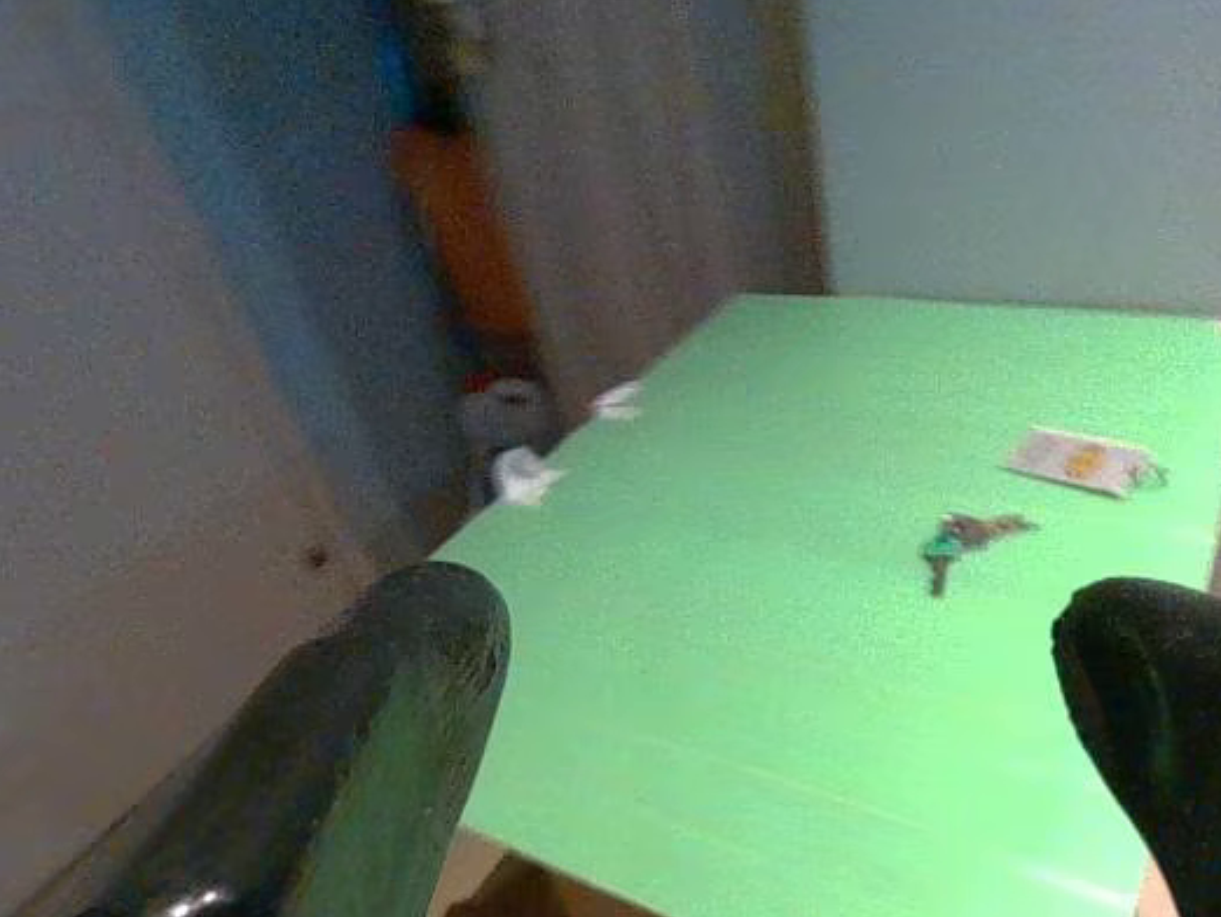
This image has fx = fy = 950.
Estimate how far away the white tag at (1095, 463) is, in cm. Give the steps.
True span ≈ 7.3 cm
Edge pixels: (1021, 446), (1146, 475)
Span in the image = √((1146 − 1021)² + (475 − 446)²) = 128 px
Depth = focal length × true span / span in the image = 950 × 7.3 / 128 = 54.2 cm
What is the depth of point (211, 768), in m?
0.065
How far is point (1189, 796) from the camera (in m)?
0.081
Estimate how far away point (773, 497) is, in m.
0.596
